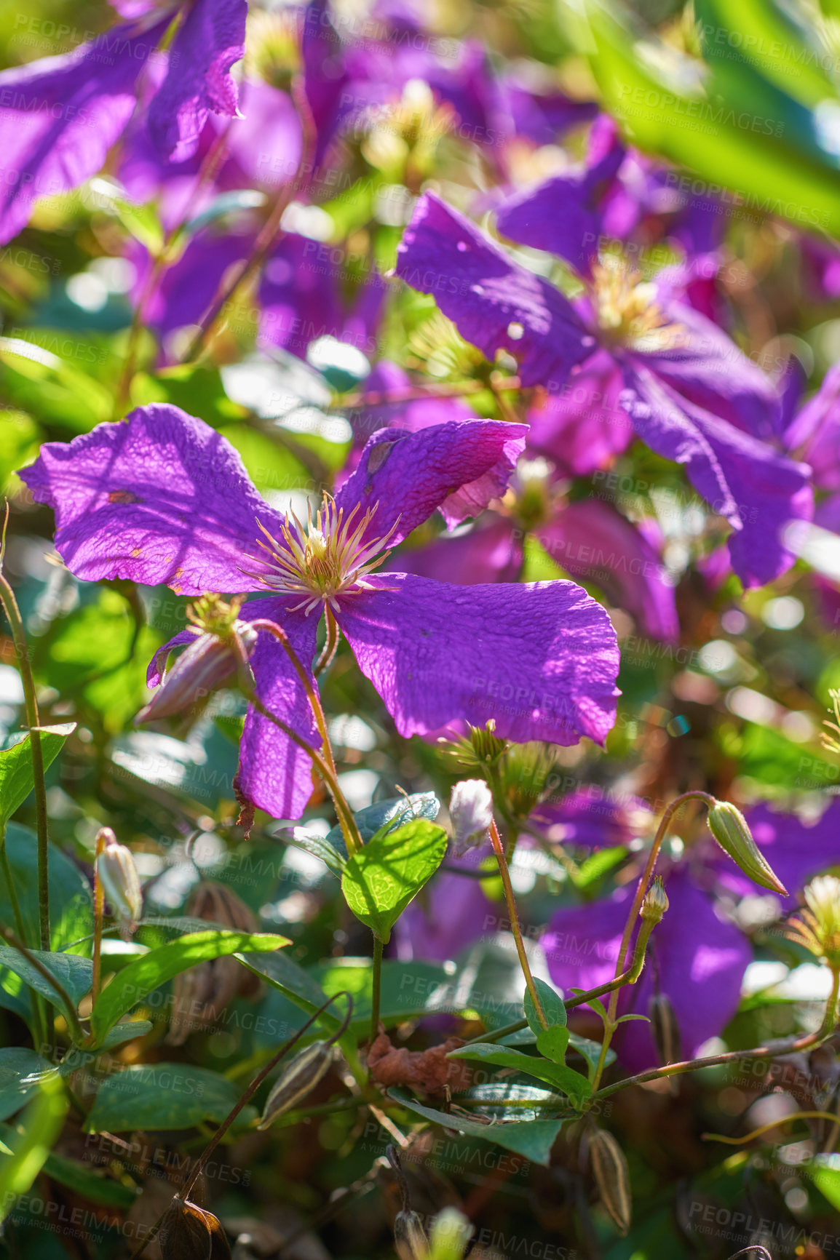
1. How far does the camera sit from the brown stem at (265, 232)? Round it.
0.28 m
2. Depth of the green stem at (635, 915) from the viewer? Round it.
0.20 m
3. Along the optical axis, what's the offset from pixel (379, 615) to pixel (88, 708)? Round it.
0.05 m
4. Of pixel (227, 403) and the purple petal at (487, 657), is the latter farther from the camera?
no
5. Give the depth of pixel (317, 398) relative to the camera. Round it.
0.27 m
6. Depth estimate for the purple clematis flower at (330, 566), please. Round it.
0.22 m
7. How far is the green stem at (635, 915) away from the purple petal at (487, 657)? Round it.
0.04 m
